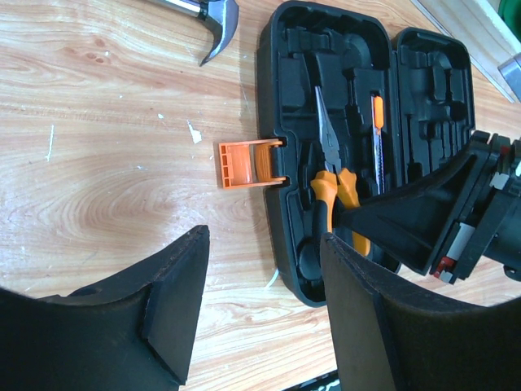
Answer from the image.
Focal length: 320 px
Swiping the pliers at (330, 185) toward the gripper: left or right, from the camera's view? left
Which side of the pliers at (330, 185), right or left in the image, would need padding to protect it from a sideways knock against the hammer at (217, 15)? left
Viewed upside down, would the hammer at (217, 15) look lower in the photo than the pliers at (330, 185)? yes
